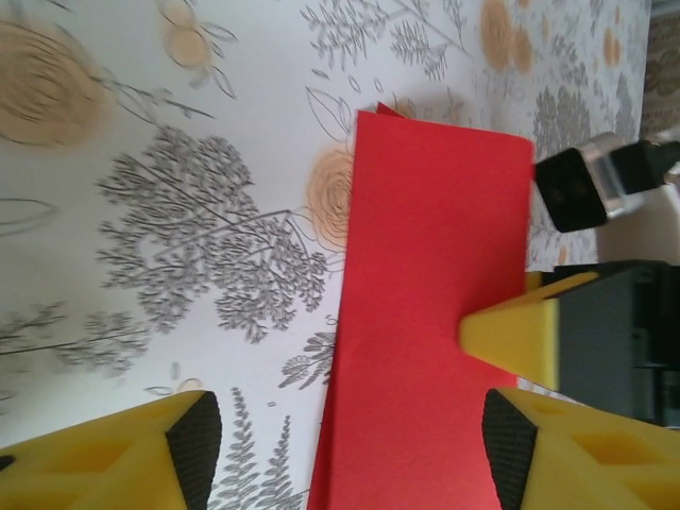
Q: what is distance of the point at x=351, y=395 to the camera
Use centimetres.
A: 17.0 centimetres
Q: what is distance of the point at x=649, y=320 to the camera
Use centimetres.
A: 17.1 centimetres
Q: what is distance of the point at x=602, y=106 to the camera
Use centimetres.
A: 44.8 centimetres
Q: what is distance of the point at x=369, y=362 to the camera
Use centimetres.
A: 17.2 centimetres
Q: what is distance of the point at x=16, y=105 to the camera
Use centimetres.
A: 9.3 centimetres
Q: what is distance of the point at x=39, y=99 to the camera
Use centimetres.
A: 9.6 centimetres
